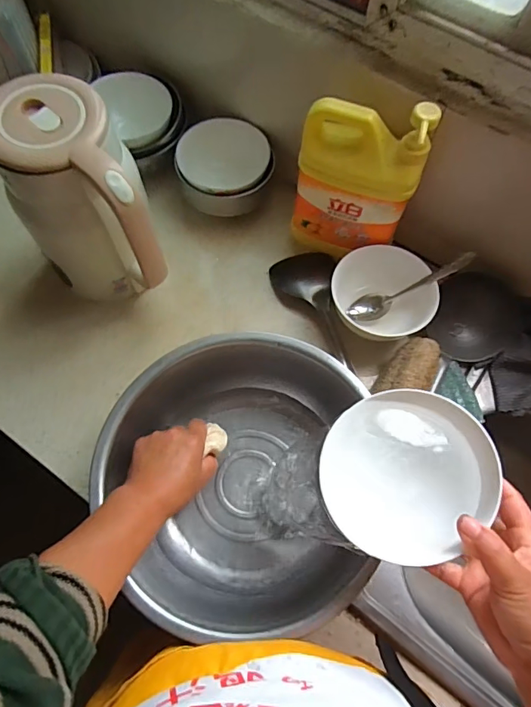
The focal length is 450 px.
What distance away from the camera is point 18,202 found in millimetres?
496

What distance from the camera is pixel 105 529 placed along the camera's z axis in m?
0.388

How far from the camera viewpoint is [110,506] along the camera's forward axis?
0.413m

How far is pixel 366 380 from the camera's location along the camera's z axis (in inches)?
23.86

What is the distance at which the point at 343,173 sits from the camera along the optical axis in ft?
1.759

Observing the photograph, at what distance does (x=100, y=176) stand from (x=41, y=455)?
349 mm

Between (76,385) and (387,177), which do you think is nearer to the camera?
(387,177)

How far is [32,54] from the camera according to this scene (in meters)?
0.688

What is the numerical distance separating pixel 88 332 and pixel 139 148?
0.934ft

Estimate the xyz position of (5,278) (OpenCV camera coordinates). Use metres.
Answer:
(-0.378, -0.109, 0.661)

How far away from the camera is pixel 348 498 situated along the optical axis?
378 mm

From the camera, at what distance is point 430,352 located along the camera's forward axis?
21.98 inches

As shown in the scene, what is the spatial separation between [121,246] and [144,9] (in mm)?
447

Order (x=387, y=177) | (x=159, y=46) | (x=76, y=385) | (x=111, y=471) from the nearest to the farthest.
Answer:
(x=111, y=471) → (x=387, y=177) → (x=76, y=385) → (x=159, y=46)

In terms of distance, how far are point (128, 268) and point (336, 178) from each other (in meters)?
0.286

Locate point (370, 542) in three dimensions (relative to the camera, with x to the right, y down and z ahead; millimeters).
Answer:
(84, 150, 360)

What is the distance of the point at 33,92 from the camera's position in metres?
0.470

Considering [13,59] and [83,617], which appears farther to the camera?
[13,59]

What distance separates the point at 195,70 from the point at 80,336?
481mm

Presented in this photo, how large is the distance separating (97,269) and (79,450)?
0.234m

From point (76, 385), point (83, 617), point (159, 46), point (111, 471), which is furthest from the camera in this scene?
point (159, 46)

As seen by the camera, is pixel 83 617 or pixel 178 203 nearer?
pixel 83 617

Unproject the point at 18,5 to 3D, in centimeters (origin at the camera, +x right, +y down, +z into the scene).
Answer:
(-36.4, -51.3, 66.7)
